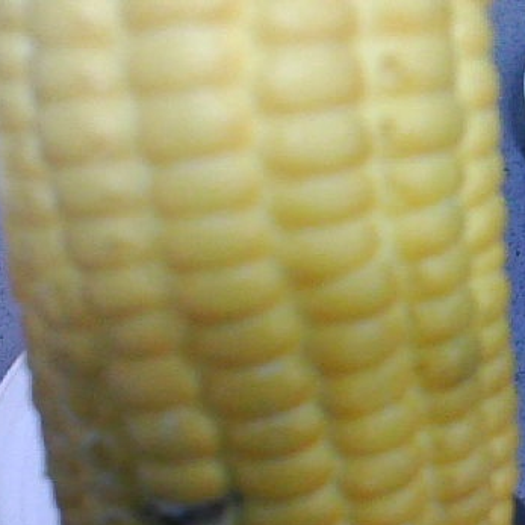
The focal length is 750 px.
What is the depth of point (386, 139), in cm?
6.0
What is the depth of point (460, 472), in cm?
7.2
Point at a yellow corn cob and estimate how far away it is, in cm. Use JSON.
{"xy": [248, 189], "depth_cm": 5.8}
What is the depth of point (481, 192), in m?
0.068
